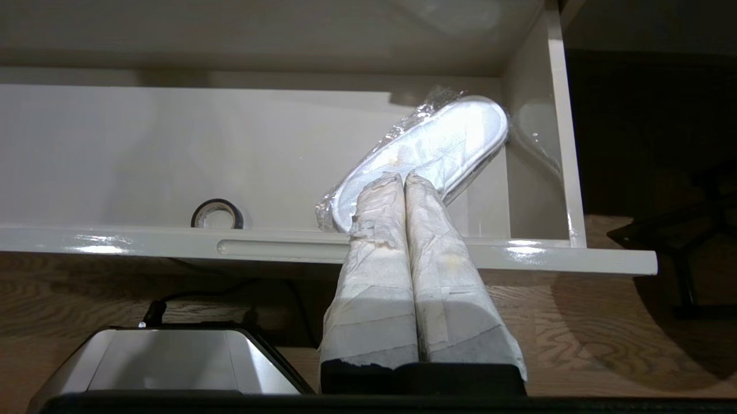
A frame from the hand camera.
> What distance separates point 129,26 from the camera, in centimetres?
46.8 centimetres
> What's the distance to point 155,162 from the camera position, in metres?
0.520 metres
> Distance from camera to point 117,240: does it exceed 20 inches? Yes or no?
no
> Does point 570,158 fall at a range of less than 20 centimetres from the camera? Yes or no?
no
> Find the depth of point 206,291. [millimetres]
858 millimetres
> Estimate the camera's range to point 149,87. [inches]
21.7 inches
